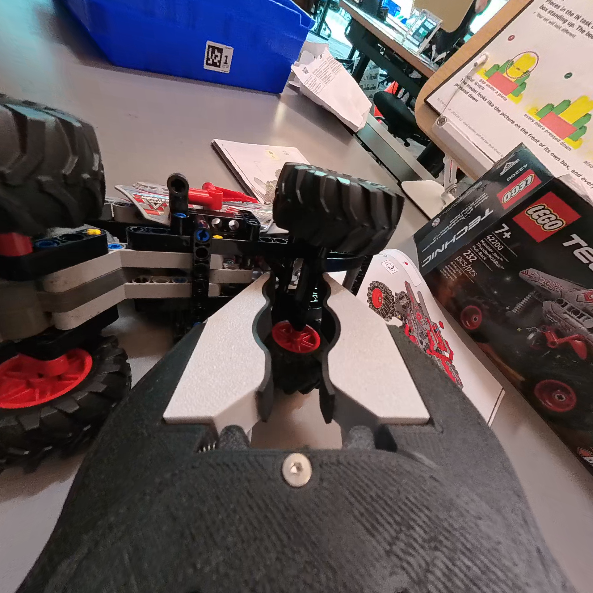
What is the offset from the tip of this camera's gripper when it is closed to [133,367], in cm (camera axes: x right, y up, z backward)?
(-8.9, -5.3, 1.7)

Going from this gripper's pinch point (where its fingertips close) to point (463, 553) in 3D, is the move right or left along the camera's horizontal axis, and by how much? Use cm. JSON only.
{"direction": "right", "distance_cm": 2.7}

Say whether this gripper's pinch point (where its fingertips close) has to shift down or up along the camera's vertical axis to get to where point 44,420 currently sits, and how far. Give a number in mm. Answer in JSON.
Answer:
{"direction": "down", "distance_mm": 56}

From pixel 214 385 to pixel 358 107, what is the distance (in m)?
0.59

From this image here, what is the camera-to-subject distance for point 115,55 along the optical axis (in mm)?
275

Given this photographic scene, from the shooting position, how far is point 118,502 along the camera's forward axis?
0.05 m

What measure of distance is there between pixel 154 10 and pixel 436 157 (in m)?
0.75

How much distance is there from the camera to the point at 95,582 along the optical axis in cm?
3.7

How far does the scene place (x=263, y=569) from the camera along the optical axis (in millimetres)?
38

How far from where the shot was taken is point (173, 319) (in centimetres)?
14.6

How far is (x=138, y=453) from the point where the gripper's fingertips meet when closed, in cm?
11.4

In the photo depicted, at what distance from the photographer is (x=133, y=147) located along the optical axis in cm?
22.6

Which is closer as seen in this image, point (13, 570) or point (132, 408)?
point (132, 408)

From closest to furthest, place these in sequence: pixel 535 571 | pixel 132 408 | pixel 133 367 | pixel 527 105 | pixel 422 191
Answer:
pixel 535 571 < pixel 132 408 < pixel 133 367 < pixel 527 105 < pixel 422 191

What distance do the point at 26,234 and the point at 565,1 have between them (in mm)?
544

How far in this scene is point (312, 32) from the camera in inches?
178.99

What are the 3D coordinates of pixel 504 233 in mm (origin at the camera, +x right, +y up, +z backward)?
(192, 58, -230)

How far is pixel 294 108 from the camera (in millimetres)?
436

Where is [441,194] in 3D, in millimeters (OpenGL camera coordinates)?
(278, 195, -476)

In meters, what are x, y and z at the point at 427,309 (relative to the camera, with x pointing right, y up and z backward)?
(0.140, -0.013, -0.266)

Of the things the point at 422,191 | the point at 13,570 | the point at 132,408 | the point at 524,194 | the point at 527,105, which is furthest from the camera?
the point at 422,191

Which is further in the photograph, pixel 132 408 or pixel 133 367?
pixel 133 367

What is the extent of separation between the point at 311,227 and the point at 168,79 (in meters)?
0.38

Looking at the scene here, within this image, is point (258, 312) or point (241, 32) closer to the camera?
point (258, 312)

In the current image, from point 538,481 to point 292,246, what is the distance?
28.3cm

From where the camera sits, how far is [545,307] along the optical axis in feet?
0.73

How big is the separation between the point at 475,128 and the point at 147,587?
1.513ft
